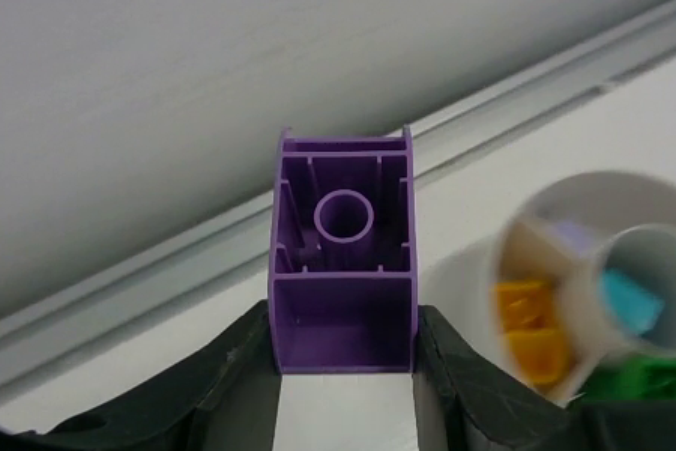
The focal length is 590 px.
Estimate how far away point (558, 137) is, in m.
0.430
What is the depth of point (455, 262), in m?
0.388
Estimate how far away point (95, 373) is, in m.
0.349
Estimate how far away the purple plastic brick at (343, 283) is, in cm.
13.7
